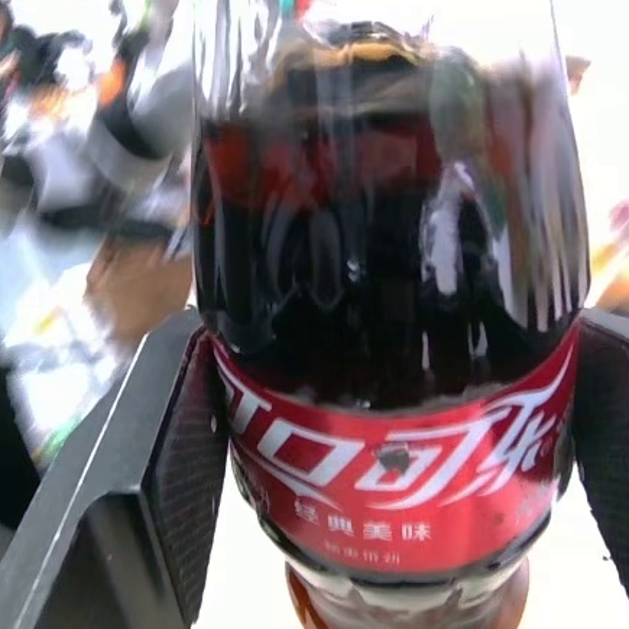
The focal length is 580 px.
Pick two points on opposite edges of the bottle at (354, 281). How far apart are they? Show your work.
Physical size ~ 4.7 cm
Edge pixels: (197, 282), (588, 280)
Size in the image = sqrt((588 - 197)**2 + (282 - 280)**2) = 391 px
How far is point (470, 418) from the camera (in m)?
0.062
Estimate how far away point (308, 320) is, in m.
0.060
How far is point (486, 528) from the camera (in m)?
0.068
